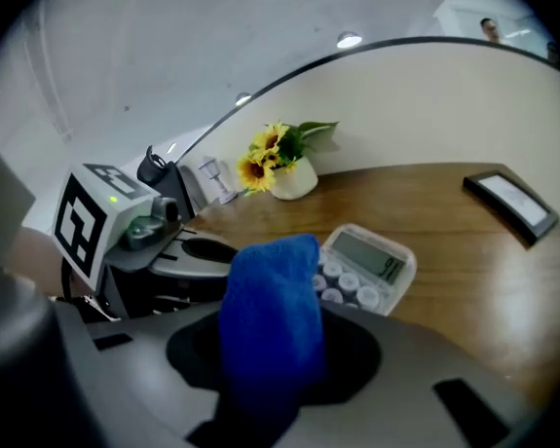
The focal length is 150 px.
Q: In the actual world, the calculator near (365, 264) is how far from the point at (293, 225)? In centimetres, please. A rough figure will do. Just the number.
A: 15
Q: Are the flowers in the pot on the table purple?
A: No, they are yellow.
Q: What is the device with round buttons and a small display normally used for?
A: Performing arithmetic calculations.
Q: Find the distance between the calculator near (365, 264) and the camera. In centimetres, please. A rough figure will do. Just the number.
A: 12
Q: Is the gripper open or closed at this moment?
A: The gripper is closed around a blue fabric item.
